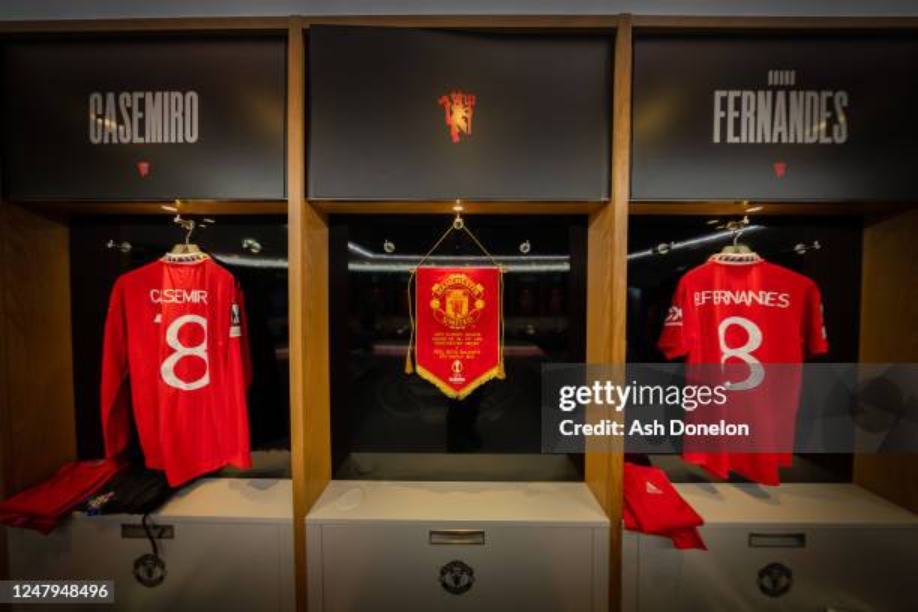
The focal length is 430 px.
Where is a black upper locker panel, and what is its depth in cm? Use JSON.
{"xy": [458, 114], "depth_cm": 117.8}
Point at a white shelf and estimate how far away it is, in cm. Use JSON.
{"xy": [456, 504], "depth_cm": 132.6}
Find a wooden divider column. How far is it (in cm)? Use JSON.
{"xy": [305, 315], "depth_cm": 123.2}
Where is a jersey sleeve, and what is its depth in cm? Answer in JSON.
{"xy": [116, 377], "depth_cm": 134.5}
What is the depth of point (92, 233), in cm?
148.3
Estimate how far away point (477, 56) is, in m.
1.176
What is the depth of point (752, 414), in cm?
133.8
